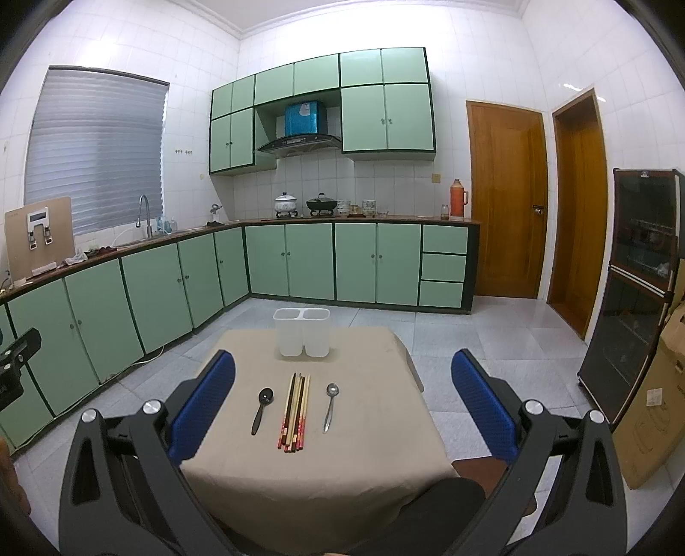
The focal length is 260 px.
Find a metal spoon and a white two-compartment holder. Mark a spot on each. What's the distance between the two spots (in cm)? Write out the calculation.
Metal spoon: at (332, 388), depth ≈ 58.0 cm
White two-compartment holder: at (300, 329), depth ≈ 69.1 cm
Gap in the image plane ≈ 15.2 cm
Depth gap = 69.1 − 58.0 = 11.1 cm
Total distance = √(gap in the image plane² + depth gap²) = √(15.2² + 11.1²) = 18.8 cm
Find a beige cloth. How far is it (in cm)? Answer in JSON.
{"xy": [324, 497], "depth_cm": 32.2}
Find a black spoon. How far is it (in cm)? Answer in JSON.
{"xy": [267, 394], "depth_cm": 54.7}
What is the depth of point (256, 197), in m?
2.899
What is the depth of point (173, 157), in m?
1.982
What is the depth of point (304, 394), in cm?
56.4
